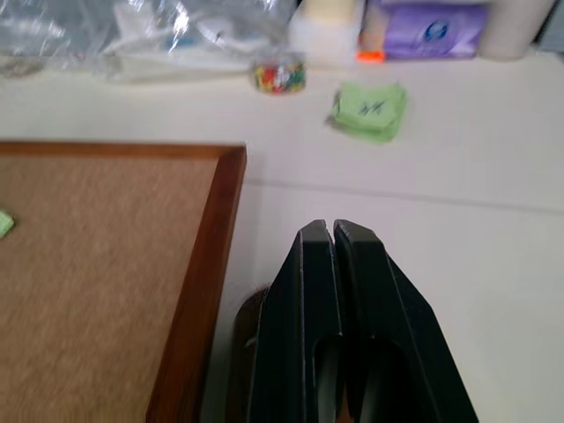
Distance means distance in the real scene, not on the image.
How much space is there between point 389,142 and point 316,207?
4.14 inches

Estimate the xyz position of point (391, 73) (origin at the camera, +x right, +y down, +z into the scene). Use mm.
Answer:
(130, -157, 398)

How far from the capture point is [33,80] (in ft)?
1.27

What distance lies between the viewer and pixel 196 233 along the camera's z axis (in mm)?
214

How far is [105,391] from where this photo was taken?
0.482ft

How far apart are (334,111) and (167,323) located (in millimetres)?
235

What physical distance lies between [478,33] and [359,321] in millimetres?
510

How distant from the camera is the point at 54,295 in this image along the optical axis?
18.1 cm

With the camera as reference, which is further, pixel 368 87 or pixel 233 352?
pixel 368 87

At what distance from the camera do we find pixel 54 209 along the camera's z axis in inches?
8.94

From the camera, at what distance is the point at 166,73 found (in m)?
0.38

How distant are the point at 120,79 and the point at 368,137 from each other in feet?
0.91

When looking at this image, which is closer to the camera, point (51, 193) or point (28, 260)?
point (28, 260)

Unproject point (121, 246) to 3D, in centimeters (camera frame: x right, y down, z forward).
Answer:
(-9.3, 2.1, 20.5)

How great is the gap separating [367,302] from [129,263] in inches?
6.61

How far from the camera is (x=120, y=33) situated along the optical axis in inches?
14.43

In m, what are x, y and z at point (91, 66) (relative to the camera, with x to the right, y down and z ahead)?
(-0.210, -0.161, 0.385)

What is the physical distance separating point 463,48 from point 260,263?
42.5 cm

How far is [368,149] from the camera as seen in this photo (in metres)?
0.29

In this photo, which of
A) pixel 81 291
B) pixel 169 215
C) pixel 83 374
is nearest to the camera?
pixel 83 374

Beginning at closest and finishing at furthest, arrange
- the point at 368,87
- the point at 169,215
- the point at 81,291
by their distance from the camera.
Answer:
the point at 81,291 → the point at 169,215 → the point at 368,87

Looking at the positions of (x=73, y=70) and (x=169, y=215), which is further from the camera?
(x=73, y=70)

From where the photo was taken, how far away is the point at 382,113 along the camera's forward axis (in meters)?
0.32
